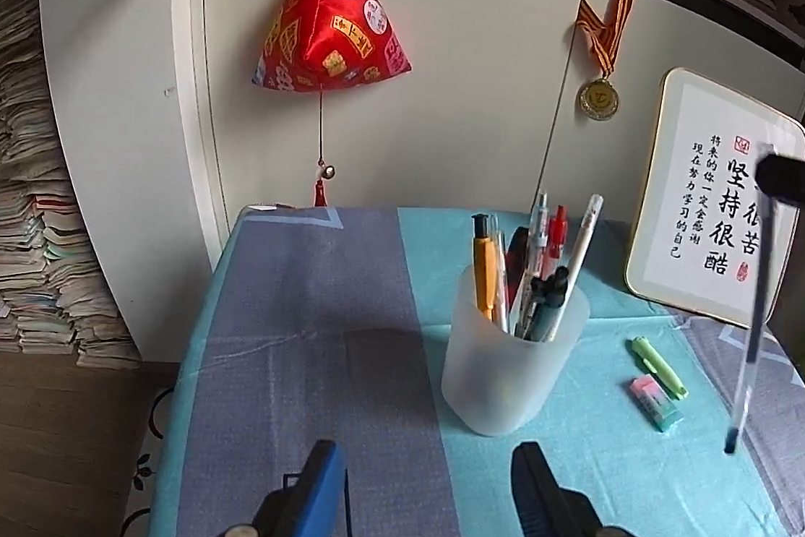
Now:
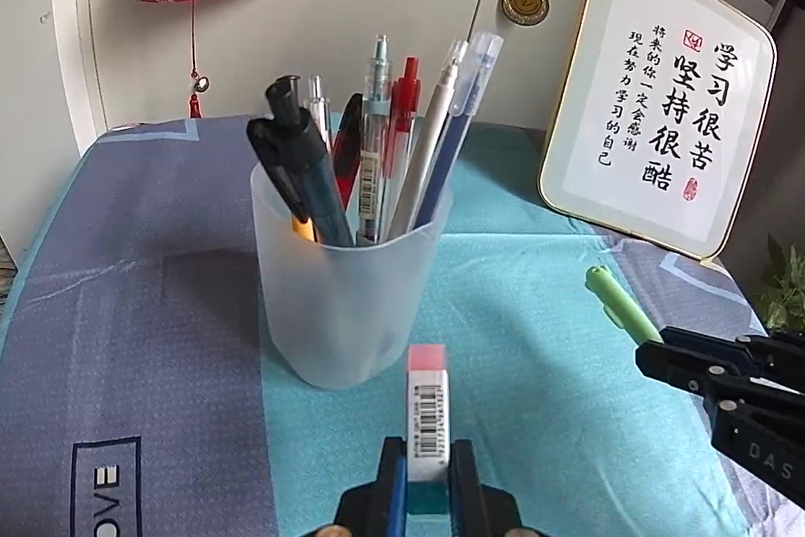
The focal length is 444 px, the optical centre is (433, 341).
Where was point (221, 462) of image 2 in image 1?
[415, 487]
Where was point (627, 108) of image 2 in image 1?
[692, 209]
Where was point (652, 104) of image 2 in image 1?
[711, 203]
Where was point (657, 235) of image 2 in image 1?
[717, 311]
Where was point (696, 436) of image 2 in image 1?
[747, 469]
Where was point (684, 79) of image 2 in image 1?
[736, 180]
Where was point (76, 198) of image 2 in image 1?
[240, 271]
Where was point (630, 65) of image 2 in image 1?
[694, 172]
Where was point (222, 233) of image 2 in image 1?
[387, 314]
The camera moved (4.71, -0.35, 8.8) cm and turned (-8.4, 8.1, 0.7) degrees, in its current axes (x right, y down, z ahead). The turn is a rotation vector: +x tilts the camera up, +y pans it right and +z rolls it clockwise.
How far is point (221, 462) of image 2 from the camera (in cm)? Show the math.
In image 1: (415, 487)
Lens distortion: too large to triangulate
Depth ≈ 17.6 cm
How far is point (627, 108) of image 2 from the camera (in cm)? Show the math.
In image 1: (692, 209)
Lens distortion: too large to triangulate
Depth ≈ 29.3 cm
